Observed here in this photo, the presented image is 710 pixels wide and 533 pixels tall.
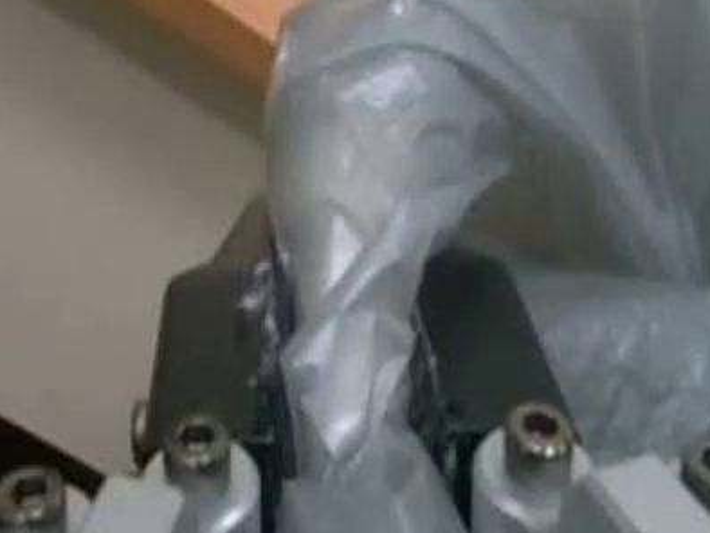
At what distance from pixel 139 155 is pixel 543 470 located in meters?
0.24

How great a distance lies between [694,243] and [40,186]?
228 mm

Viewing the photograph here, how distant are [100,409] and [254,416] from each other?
0.27m

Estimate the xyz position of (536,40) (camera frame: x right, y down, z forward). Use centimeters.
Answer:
(3.2, -3.1, 16.1)

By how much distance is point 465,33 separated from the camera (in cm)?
15.1

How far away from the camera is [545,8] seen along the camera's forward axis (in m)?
0.16

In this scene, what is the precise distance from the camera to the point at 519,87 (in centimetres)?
15.8

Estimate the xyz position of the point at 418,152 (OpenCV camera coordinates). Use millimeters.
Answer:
(10, -14, 142)

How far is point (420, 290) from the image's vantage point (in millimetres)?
131

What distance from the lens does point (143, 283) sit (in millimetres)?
340

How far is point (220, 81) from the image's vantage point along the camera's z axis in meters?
0.31

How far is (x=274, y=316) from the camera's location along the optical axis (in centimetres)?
12.9

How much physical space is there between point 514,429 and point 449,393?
1.1 centimetres

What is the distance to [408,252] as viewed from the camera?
13.4cm

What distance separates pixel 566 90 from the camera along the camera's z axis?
0.546ft

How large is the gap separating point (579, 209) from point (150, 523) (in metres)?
0.12

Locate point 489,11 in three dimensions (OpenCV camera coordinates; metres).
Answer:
(0.023, -0.033, 0.154)

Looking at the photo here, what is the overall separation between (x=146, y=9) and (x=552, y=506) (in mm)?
237
